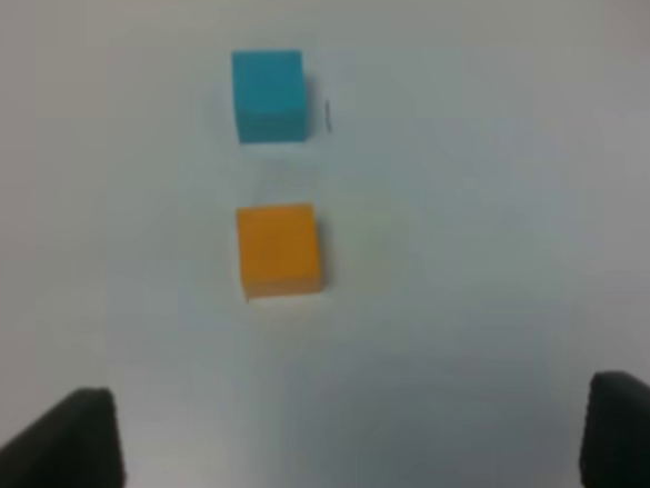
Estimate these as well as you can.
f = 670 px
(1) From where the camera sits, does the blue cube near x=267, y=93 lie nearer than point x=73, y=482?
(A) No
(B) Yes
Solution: A
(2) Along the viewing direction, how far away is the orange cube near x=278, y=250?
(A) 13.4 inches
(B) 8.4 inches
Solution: A
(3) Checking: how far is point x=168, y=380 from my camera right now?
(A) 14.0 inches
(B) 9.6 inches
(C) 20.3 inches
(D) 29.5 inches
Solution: A
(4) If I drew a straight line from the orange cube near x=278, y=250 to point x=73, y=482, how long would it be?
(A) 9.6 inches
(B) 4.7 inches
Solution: A
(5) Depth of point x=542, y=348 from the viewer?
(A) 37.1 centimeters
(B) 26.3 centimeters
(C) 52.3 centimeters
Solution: A
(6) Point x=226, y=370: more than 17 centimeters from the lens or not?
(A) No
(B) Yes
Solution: B
